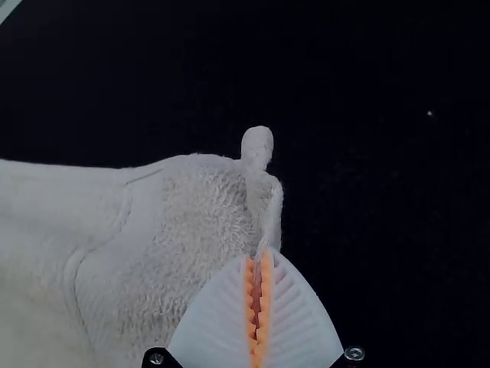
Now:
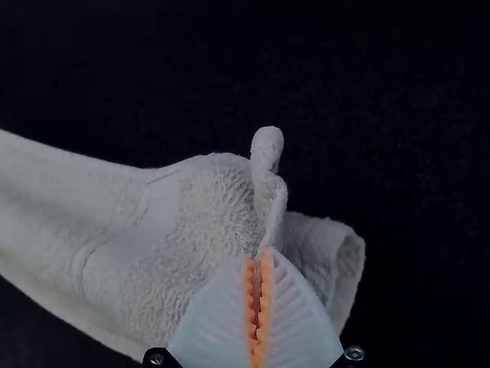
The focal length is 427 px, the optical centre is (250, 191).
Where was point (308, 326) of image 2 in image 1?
moved
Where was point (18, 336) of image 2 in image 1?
out of view
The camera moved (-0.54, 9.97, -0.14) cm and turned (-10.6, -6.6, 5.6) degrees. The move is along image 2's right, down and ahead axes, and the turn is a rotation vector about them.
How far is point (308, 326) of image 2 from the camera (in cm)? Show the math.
Match in image 1: it moved, so can't triangulate
Estimated depth ≈ 9.5 cm
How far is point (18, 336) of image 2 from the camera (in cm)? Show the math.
Match in image 1: out of view, so can't triangulate
Estimated depth ≈ 23.2 cm
